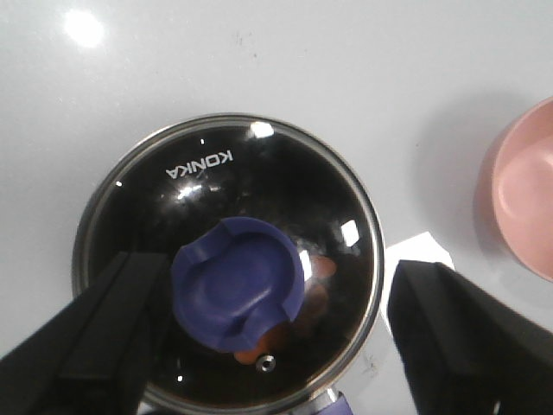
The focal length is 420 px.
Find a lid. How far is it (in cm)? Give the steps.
Location: (206, 170)
Edge pixels: (150, 137), (320, 390)
Apparent size = sqrt((320 - 150)^2 + (390 - 137)^2) = 305 px
Real size: about 17.3 cm
Depth = focal length * real size / apparent size = 420 * 17.3 / 305 = 23.8 cm
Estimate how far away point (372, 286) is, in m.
0.247
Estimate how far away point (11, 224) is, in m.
0.312
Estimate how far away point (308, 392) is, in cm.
24.6
